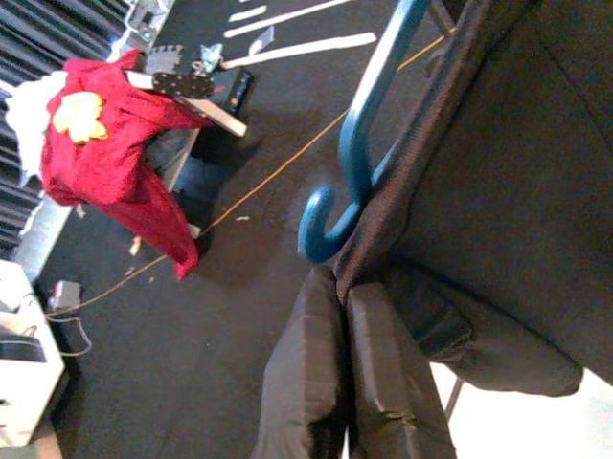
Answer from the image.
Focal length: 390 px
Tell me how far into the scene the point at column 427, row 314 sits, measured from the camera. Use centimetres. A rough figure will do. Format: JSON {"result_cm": 12}
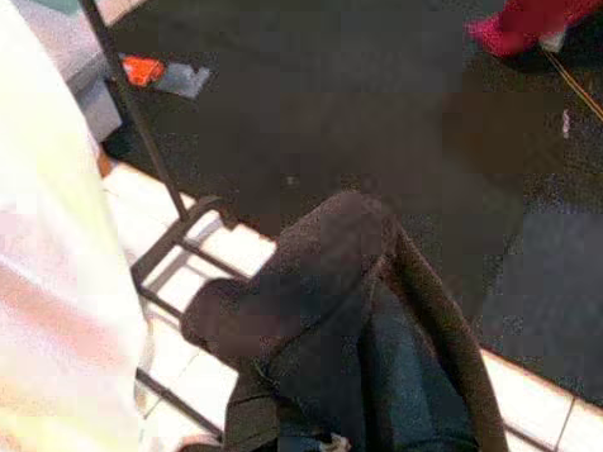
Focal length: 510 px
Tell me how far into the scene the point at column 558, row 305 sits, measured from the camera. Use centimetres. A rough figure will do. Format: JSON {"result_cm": 85}
